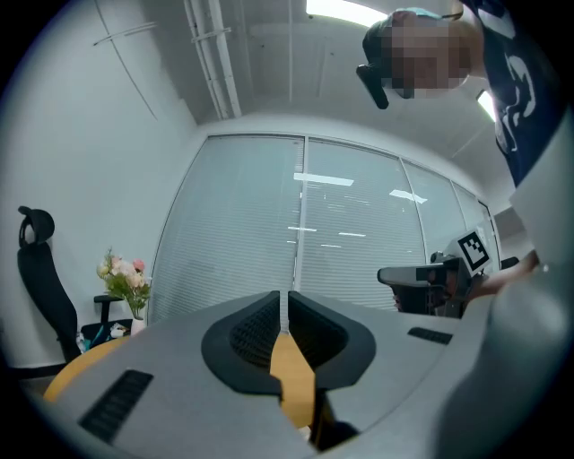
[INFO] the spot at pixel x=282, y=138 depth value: 1.24 m.
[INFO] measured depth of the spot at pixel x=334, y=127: 1.32 m.
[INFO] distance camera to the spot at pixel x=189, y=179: 1.06 m.
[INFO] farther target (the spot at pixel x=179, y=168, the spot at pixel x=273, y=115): The spot at pixel x=273, y=115.
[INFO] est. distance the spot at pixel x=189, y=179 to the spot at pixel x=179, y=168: 0.24 m.
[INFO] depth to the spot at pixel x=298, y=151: 1.18 m.
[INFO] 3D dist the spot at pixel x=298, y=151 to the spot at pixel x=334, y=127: 0.65 m.
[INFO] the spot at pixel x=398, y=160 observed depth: 1.22 m.
